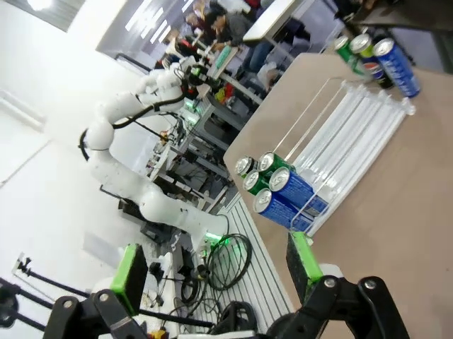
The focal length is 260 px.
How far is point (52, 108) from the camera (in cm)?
348.9
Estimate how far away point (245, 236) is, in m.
0.959
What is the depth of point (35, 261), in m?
2.033
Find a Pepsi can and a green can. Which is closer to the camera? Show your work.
Pepsi can: pixel (287, 183), depth ≈ 45.8 cm
Green can: pixel (253, 183), depth ≈ 55.1 cm
Comparison: 45.8 < 55.1
Answer: Pepsi can
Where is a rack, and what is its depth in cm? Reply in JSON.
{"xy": [352, 128], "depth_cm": 55.3}
